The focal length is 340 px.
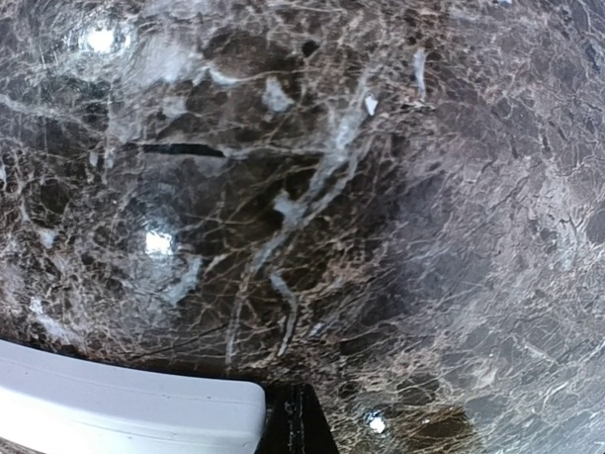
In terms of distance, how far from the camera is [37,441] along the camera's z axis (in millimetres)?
68

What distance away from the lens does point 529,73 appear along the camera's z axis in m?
0.064

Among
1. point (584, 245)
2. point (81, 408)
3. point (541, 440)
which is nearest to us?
point (81, 408)

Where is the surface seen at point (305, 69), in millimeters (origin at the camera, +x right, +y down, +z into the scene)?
(1, -31, 61)

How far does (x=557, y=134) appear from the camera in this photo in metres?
0.071

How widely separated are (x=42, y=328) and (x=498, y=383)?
0.521 feet

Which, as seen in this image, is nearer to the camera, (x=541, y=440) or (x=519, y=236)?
(x=519, y=236)

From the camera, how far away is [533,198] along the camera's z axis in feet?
0.253

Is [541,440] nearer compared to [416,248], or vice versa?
[416,248]

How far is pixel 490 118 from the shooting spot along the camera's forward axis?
0.068 m

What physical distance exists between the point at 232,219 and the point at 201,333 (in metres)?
0.033

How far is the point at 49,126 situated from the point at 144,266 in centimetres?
4.0

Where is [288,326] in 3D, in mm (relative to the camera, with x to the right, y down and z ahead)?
(-4, 25, 83)

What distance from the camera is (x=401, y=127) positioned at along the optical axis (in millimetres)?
67

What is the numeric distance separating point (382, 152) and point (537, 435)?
189mm

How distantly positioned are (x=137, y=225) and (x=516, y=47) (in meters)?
0.098

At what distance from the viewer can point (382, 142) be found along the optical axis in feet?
0.224

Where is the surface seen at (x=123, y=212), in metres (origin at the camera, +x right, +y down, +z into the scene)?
(-0.040, -0.003, 0.068)

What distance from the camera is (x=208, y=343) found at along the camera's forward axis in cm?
8.3

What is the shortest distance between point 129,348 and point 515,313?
11.7 centimetres

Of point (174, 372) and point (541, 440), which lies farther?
point (541, 440)

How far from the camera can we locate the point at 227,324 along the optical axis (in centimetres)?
8.2

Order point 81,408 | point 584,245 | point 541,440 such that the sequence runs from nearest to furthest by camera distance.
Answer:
1. point 81,408
2. point 584,245
3. point 541,440
